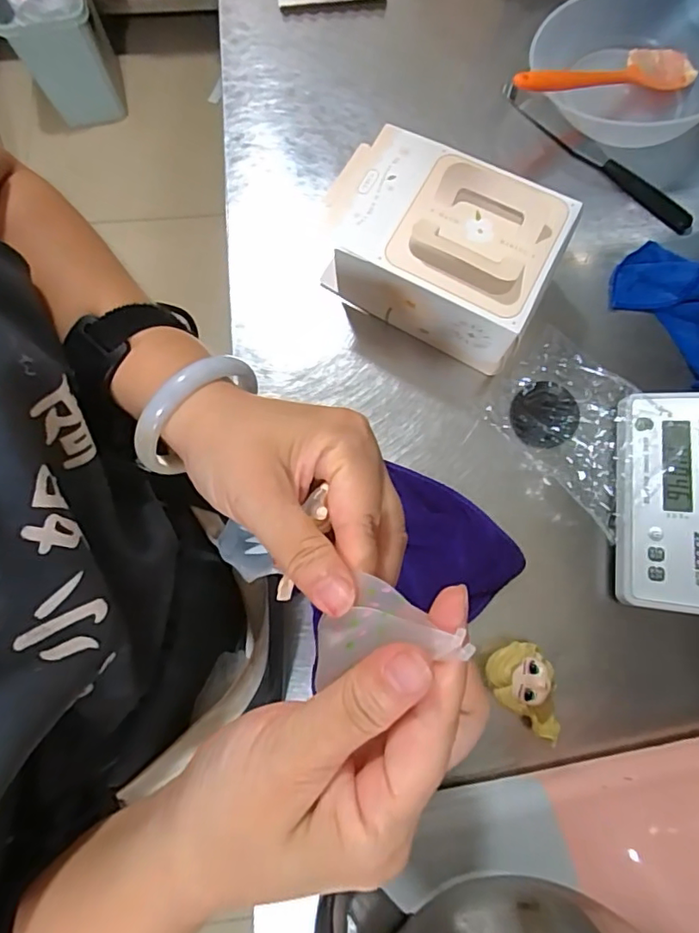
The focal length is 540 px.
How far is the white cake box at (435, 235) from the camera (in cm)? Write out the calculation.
Opposite edges: (328, 191), (542, 293)
Real size ≈ 22.0 cm
Size in pixels = √((542 - 328)² + (293 - 191)²) = 237 px
Distance from the camera = focal length · real size / size in pixels = 540 · 22.0 / 237 = 50.1 cm
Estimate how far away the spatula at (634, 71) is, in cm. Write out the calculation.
Opposite edges: (516, 73), (698, 72)
Real size ≈ 19.6 cm
Size in pixels = √((698 - 516)² + (73 - 72)²) = 182 px
Distance from the camera = focal length · real size / size in pixels = 540 · 19.6 / 182 = 58.2 cm
